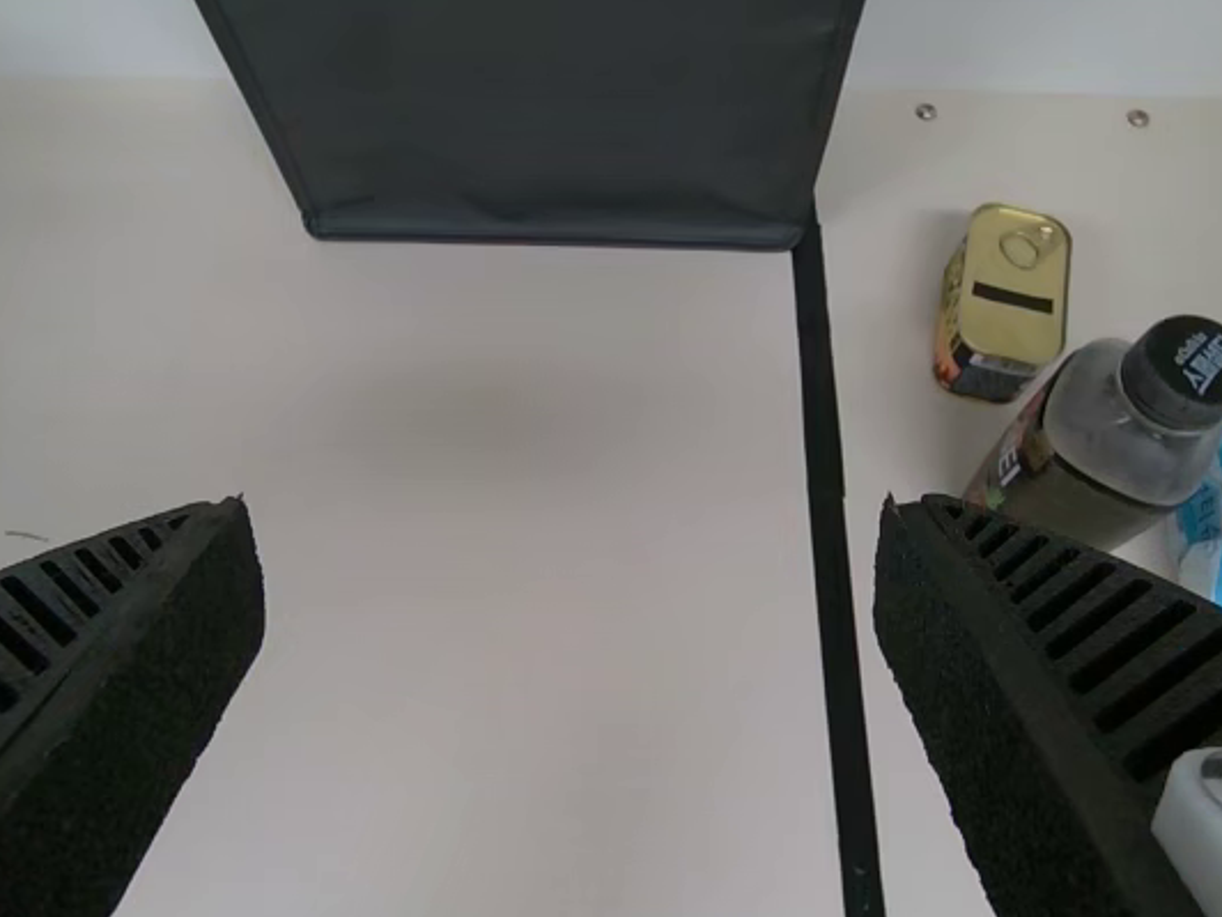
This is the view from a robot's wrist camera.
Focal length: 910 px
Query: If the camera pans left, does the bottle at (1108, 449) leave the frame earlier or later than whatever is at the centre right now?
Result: earlier
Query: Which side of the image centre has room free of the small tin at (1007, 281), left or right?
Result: left
